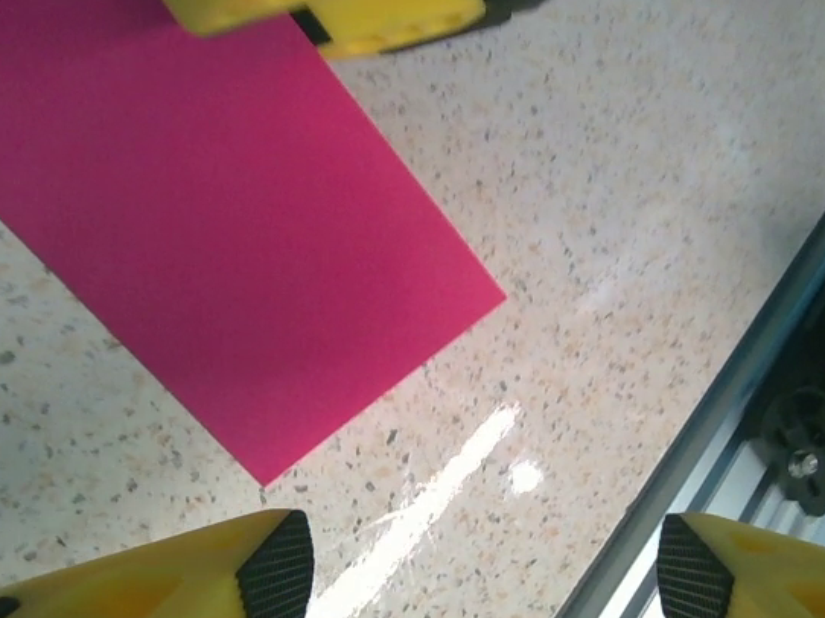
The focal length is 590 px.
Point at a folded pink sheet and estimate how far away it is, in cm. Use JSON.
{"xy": [216, 232], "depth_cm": 14.1}
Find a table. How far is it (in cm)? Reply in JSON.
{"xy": [643, 189], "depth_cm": 28.0}
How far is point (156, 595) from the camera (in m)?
0.07
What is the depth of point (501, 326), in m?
0.23
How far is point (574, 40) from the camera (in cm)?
27.0
